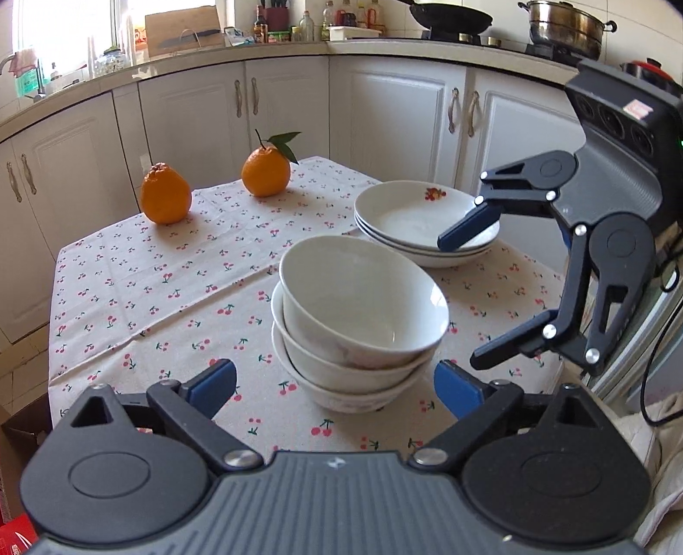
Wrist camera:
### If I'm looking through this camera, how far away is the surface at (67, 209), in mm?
The camera is 759 mm from the surface at (67, 209).

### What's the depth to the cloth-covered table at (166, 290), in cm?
Its depth is about 32.6 cm.

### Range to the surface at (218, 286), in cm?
Maybe 33.4 cm.

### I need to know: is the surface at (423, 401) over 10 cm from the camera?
yes

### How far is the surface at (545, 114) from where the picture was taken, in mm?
It's about 635 mm away.

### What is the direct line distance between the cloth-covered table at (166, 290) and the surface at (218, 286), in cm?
They're about 6.4 cm apart.

